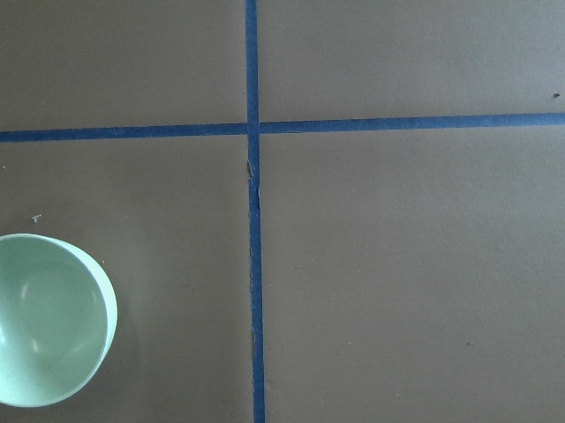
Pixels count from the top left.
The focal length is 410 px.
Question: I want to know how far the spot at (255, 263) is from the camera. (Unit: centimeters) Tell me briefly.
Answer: In this image, the depth of the spot at (255, 263) is roughly 36.2 cm.

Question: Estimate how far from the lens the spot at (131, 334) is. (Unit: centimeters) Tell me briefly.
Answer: From where the picture was taken, the spot at (131, 334) is about 36.9 cm away.

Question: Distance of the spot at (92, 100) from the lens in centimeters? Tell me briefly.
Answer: From the viewpoint of this photo, the spot at (92, 100) is 36.3 cm away.

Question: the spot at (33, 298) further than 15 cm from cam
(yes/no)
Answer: Yes

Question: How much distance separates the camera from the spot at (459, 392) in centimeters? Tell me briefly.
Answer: In this image, the depth of the spot at (459, 392) is roughly 35.7 cm.

